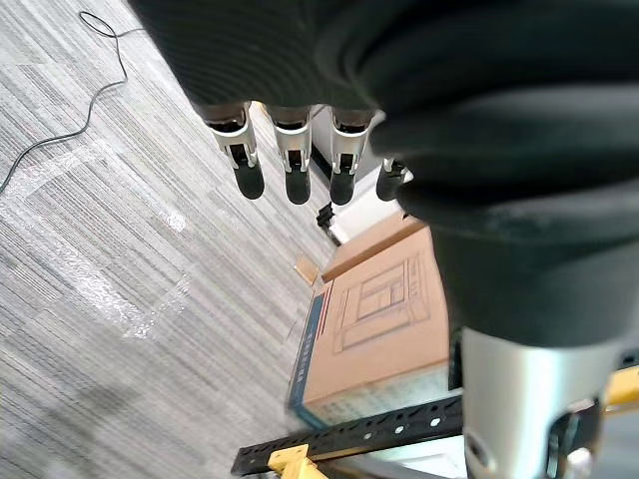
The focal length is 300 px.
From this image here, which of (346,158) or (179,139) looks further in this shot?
(179,139)

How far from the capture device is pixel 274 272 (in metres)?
0.997

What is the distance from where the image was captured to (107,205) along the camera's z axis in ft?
2.236

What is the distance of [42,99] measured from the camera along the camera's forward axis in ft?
2.240

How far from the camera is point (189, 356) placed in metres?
0.640

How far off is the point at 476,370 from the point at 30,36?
3.850ft

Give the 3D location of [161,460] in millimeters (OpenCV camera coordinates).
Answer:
(-285, 367, 512)

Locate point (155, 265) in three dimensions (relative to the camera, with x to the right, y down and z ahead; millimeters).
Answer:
(-397, 40, 692)

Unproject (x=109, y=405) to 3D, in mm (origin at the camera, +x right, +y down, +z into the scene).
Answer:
(-365, 264, 498)

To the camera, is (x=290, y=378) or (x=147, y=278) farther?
(x=290, y=378)

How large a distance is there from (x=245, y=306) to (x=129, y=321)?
0.288 metres

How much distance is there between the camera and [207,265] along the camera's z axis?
0.801m

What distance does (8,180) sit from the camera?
554 mm

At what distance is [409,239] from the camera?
971 millimetres

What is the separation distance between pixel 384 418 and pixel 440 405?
93 millimetres

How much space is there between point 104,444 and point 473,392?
624 millimetres

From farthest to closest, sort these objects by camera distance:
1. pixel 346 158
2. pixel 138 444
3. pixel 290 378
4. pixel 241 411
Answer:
pixel 290 378
pixel 241 411
pixel 138 444
pixel 346 158

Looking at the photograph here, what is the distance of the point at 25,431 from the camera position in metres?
0.409

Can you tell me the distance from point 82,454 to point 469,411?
0.616m

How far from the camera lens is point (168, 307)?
26.11 inches

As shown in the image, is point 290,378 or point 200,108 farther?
point 290,378

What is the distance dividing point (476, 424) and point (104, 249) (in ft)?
2.464

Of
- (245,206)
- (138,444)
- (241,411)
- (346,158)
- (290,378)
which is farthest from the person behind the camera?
(245,206)
